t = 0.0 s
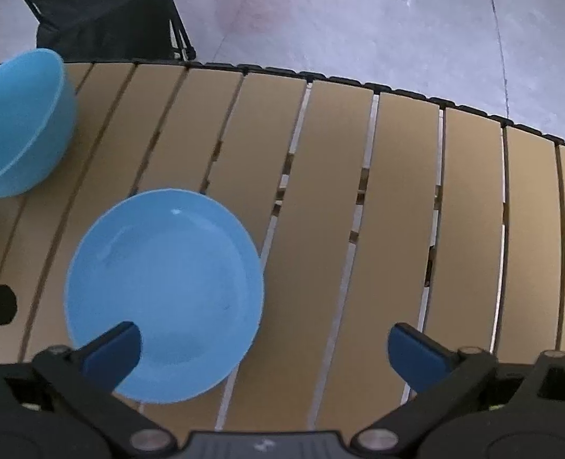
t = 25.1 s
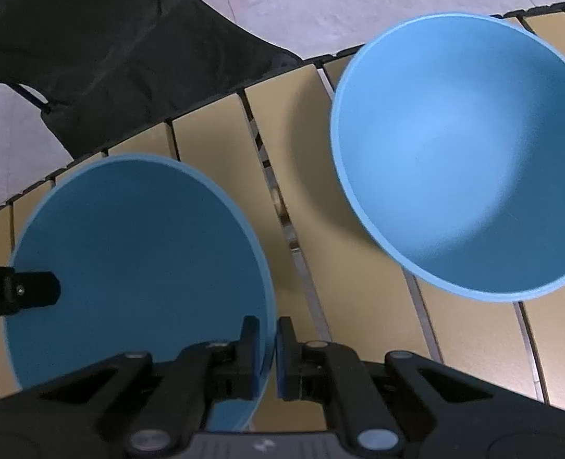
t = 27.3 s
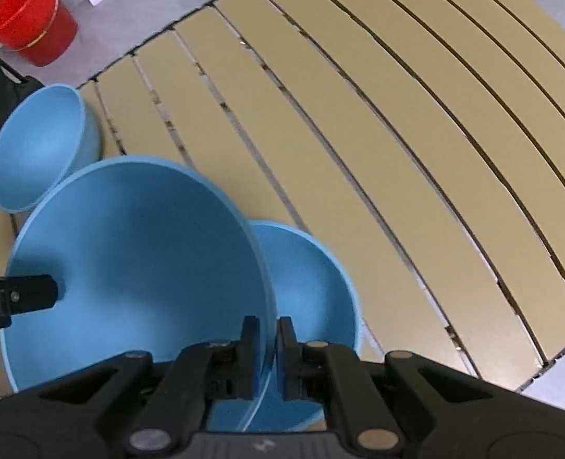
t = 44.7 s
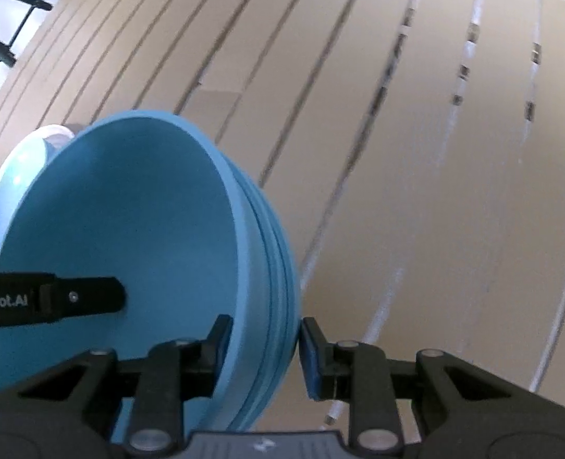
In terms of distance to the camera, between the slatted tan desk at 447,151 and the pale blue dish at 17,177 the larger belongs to the pale blue dish.
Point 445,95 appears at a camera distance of 25.6 centimetres.
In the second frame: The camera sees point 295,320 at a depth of 22.1 centimetres.
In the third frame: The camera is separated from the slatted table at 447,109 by 32.4 centimetres.
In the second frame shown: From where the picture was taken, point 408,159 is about 21.1 centimetres away.
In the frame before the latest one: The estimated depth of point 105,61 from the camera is 109.2 centimetres.
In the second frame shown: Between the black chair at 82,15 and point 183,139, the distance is 42.2 centimetres.
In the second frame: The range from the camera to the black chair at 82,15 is 47.8 centimetres.
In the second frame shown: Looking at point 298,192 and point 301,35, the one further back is point 301,35.
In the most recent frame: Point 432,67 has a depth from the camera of 26.5 centimetres.
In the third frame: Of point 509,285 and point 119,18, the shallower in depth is point 509,285.
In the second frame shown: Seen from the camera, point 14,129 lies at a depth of 97.8 centimetres.
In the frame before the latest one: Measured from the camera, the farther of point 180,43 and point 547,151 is point 180,43.
